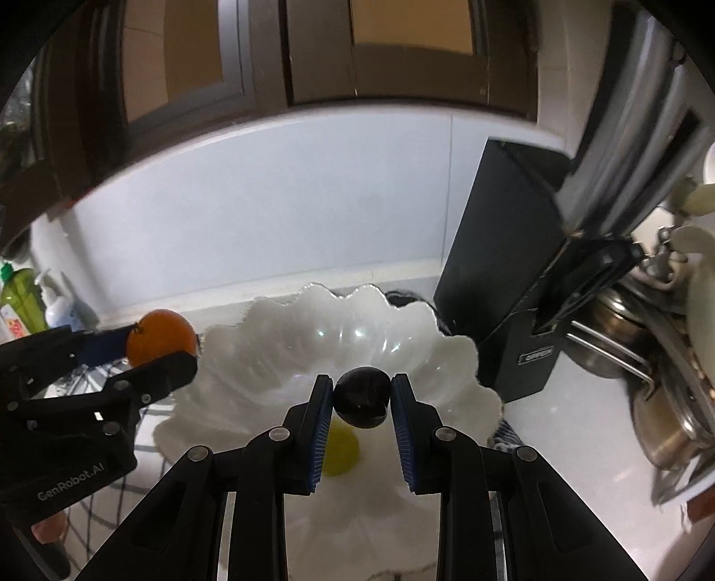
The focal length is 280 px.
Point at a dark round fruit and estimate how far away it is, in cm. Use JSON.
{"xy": [362, 397], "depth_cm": 10.6}
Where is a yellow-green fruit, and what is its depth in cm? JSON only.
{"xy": [341, 449], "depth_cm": 18.5}
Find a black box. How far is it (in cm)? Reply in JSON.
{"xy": [500, 286], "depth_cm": 18.5}
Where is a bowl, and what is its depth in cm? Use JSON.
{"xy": [267, 357], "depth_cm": 27.8}
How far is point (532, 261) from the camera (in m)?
0.142
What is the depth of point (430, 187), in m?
0.285
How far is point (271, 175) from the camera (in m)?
0.252
